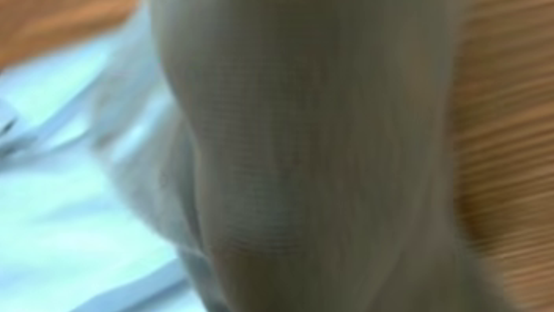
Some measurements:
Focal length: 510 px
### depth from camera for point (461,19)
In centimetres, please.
Roughly 17.6 centimetres

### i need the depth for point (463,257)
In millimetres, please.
Roughly 207 millimetres

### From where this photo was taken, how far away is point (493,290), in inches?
Roughly 8.2 inches

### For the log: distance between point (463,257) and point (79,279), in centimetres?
Roughly 16.0 centimetres

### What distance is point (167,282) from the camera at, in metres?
Roughly 0.219 metres

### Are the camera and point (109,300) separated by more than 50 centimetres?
No

